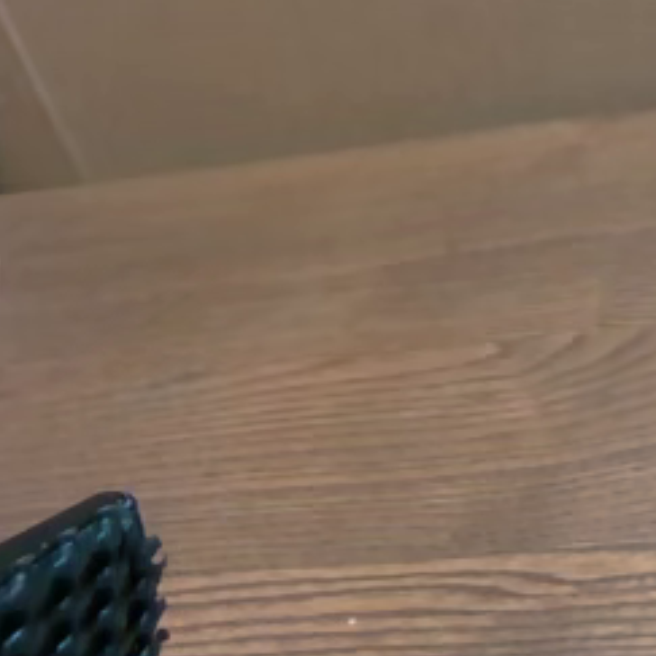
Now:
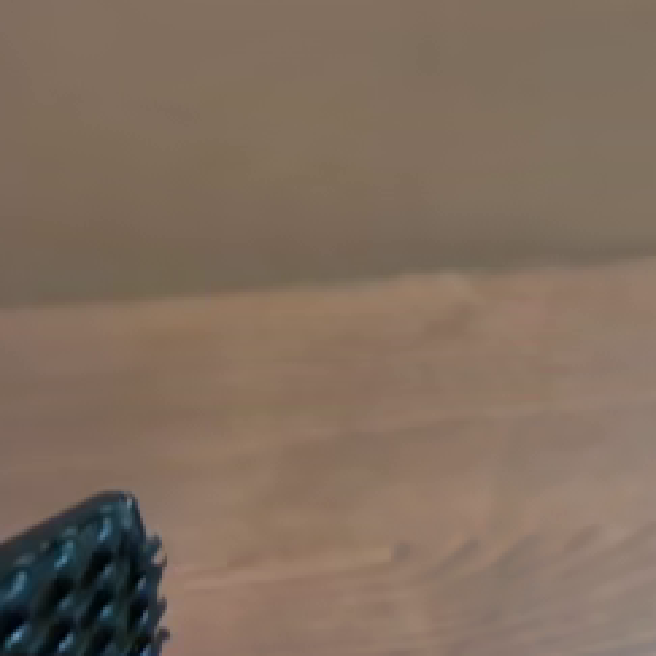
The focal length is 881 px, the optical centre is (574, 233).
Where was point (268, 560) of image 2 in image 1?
[363, 360]
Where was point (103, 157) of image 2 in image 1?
[206, 14]
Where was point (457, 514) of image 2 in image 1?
[565, 314]
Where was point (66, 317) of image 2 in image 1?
[177, 182]
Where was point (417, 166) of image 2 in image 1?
[519, 1]
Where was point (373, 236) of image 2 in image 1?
[477, 86]
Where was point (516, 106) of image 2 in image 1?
out of view
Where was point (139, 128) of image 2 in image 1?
out of view
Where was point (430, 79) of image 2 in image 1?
out of view
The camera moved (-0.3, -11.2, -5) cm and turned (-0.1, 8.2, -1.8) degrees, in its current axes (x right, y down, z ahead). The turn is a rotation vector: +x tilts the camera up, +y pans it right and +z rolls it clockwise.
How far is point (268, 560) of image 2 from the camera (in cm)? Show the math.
In image 1: (363, 360)
Lens distortion: small
Without the rotation = (363, 360) rotated by (0.1, -8.2, 1.8) degrees = (220, 355)
Parallax in y = 355 − 560 = -205 px
Pixels from centre = 355 − 233 = 122 px
Depth = (focal length × move down − pixels from centre × move ahead) / parallax = (881 × (-11.2) − 122 × (-5)) / (-205) = (-9867.2 − (-610)) / (-205) = -9257.2 / (-205) = 45.2 cm
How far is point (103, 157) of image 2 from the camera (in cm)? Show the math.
In image 1: (206, 14)
Lens distortion: small
Without the rotation = (206, 14) rotated by (0.1, -8.2, 1.8) degrees = (55, -18)
Parallax in y = -18 − 157 = -175 px
Pixels from centre = -18 − 233 = -251 px
Depth = (focal length × move down − pixels from centre × move ahead) / parallax = (881 × (-11.2) − (-251) × (-5)) / (-175) = (-9867.2 − 1255) / (-175) = -11122.2 / (-175) = 63.6 cm
